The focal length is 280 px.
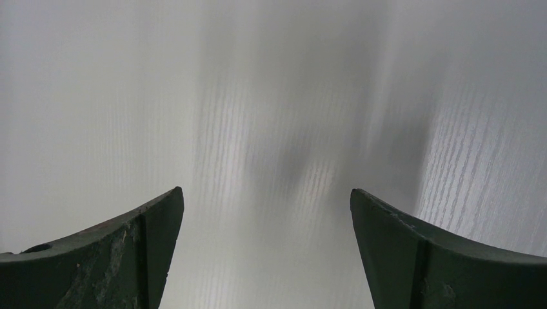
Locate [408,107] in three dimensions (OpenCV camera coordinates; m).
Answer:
(0.075, -0.028, 0.155)

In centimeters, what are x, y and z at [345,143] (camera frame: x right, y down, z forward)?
(4.4, -0.8, 17.1)

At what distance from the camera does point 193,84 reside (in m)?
0.204

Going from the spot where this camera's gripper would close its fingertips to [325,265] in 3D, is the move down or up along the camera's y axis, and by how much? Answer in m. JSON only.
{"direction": "down", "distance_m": 0.054}

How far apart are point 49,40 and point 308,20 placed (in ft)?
0.804

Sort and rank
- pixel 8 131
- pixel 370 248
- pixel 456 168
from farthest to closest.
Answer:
1. pixel 8 131
2. pixel 456 168
3. pixel 370 248

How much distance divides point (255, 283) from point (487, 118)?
0.184 m

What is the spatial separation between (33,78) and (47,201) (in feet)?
0.415

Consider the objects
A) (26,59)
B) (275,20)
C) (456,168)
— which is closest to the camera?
(456,168)

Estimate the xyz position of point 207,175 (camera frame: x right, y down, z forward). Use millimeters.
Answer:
(-50, 14, 212)

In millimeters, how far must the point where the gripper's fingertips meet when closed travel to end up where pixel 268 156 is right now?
47

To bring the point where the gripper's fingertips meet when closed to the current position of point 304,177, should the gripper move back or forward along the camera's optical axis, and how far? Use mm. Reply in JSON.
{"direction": "forward", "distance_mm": 35}

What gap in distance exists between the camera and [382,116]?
16.1 cm

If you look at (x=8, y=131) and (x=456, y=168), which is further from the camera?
(x=8, y=131)

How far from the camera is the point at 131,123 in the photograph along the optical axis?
232 millimetres

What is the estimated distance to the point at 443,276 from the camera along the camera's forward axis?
0.070 m

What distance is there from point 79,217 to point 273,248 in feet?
0.690

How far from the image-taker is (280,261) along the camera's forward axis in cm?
20.0

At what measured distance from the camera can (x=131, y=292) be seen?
93mm

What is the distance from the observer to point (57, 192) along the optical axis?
285mm

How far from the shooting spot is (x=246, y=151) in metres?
0.196

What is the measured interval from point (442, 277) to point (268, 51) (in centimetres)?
15.4

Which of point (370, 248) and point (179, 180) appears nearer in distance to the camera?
point (370, 248)

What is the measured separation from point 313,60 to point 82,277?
15.3 centimetres

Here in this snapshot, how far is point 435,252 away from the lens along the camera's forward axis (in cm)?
7.4

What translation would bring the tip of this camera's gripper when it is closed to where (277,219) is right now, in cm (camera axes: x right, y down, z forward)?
(0.6, 2.4, 4.7)

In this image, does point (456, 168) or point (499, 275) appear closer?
point (499, 275)
